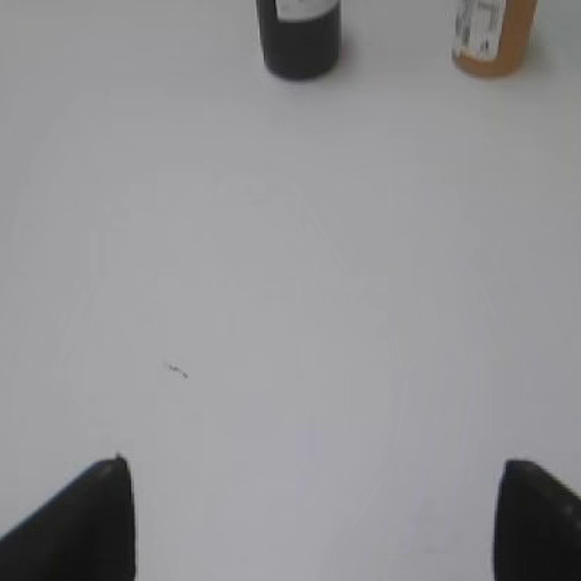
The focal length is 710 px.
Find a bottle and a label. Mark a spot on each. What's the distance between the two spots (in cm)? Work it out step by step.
Bottle: at (300, 29), depth ≈ 49.2 cm
Label: at (476, 46), depth ≈ 50.2 cm
Gap in the image plane ≈ 12.4 cm
Depth gap = 50.2 - 49.2 = 1.0 cm
Total distance = sqrt(gap in the image plane^2 + depth gap^2) = sqrt(12.4^2 + 1.0^2) = 12.4 cm
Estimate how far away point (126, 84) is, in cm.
54.7
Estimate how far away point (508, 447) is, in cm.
34.9
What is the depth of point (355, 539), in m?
0.326
